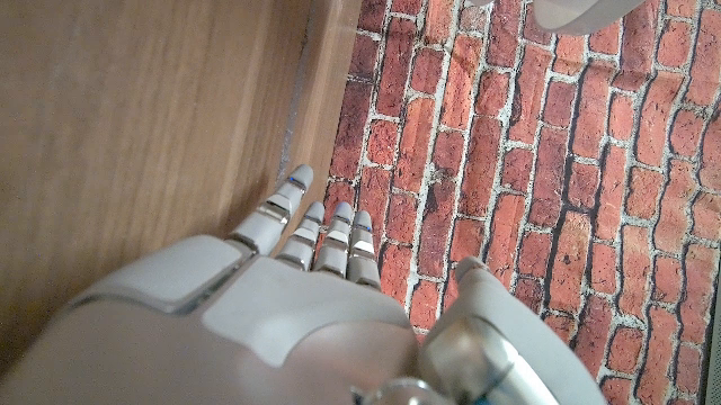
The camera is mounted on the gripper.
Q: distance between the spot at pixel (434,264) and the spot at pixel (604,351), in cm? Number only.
38.7
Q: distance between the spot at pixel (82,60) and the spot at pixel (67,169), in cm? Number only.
2.8
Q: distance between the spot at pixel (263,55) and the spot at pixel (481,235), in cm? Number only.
49.6
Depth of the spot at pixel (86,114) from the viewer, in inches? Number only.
2.8
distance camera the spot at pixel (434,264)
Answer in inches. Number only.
20.6
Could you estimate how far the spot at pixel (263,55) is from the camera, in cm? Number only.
16.2
